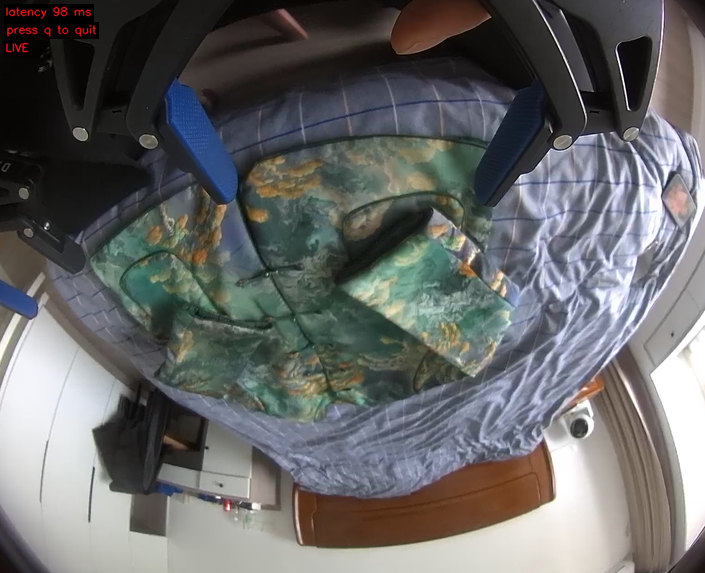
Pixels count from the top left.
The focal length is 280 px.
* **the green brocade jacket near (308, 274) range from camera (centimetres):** 34
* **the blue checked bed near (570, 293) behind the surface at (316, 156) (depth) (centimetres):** 18
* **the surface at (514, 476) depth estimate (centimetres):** 138
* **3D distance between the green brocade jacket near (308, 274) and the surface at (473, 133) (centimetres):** 25
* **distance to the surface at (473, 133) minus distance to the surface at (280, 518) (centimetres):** -132
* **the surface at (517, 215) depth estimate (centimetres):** 31
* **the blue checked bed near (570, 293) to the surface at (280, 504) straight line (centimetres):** 229
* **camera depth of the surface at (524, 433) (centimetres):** 120
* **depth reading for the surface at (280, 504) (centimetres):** 166
